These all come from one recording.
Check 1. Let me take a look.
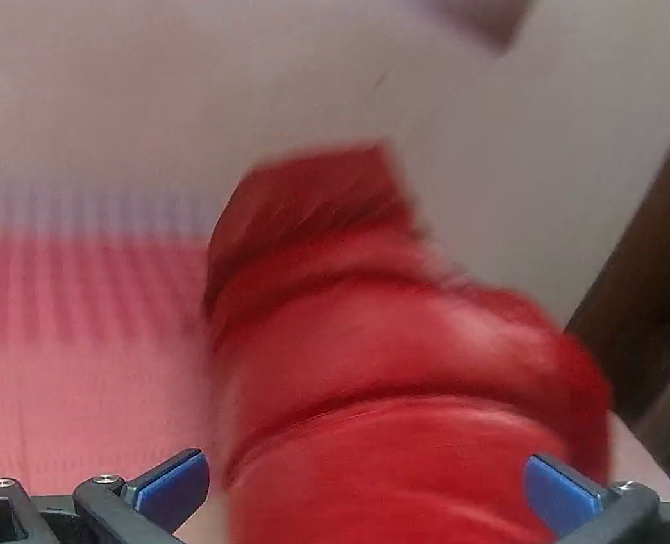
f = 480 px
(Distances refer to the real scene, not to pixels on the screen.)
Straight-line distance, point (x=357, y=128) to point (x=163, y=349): 29.5 cm.
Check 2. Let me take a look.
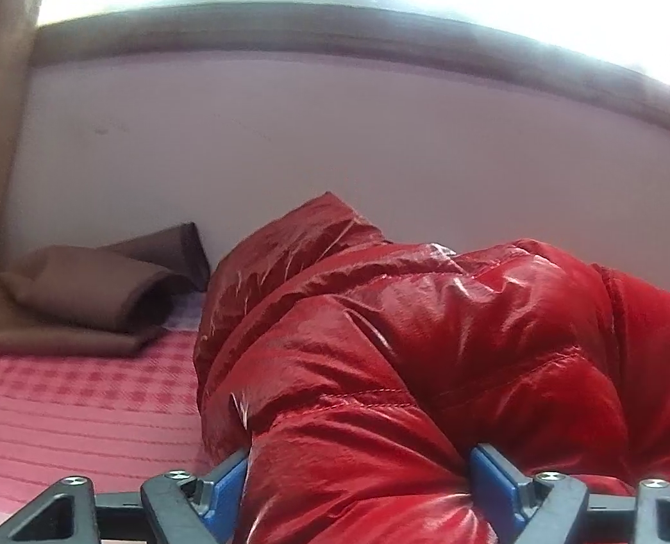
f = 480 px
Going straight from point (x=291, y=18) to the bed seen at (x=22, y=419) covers 51.0 cm.
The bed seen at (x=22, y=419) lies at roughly 31.9 cm from the camera.
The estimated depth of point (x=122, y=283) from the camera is 47.1 cm.
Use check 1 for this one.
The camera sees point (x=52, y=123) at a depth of 36.2 cm.
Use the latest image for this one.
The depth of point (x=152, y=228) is 57.6 cm.
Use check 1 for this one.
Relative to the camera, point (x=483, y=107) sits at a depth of 52.6 cm.
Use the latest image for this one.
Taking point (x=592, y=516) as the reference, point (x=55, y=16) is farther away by 47.5 cm.
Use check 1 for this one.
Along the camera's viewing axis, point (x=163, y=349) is 30.7 cm out.
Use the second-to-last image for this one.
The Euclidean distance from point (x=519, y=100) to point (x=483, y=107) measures 5.9 cm.
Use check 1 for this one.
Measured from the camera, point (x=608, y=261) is 79.7 cm away.
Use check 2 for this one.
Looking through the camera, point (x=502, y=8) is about 52.4 cm away.
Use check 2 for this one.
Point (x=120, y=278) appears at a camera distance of 47.8 cm.
